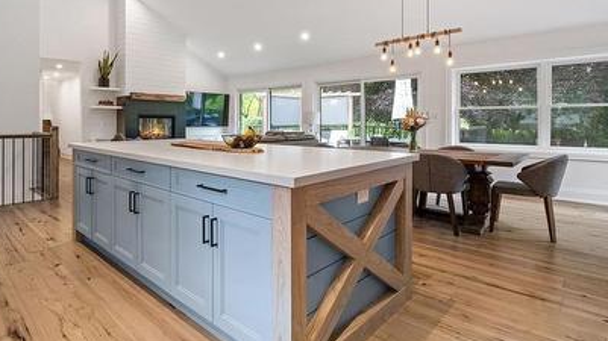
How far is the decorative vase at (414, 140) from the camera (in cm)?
394.1
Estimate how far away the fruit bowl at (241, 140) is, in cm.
240.8
